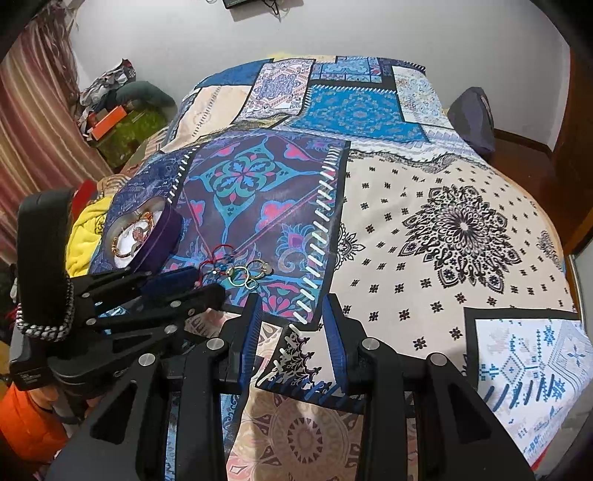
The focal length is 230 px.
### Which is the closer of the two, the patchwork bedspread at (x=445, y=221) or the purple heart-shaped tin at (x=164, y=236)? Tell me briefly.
It's the patchwork bedspread.

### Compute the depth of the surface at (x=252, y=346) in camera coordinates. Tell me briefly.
Depth: 3 inches.

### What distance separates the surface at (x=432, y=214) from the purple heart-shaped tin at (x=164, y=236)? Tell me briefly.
Roughly 10 inches.

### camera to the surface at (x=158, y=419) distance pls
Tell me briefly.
That's 2 inches.

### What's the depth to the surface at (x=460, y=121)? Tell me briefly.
The surface at (x=460, y=121) sits about 33 inches away.

